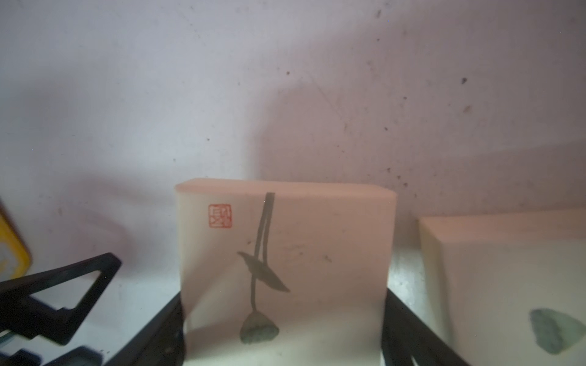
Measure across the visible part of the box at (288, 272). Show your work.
True size ≈ 8.7 cm
Edge pixels: (180, 272), (387, 272)
Size in pixels = 387 - 180 = 207 px
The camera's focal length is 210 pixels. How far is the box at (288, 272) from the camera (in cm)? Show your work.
Distance from the camera = focal length * true size / size in pixels = 210 * 8.7 / 207 = 8.8 cm
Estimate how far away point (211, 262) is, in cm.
8.5
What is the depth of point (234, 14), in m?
0.130
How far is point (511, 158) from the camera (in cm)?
9.8
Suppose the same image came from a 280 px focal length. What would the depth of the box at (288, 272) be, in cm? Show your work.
Distance from the camera = focal length * true size / size in pixels = 280 * 8.7 / 207 = 11.8 cm
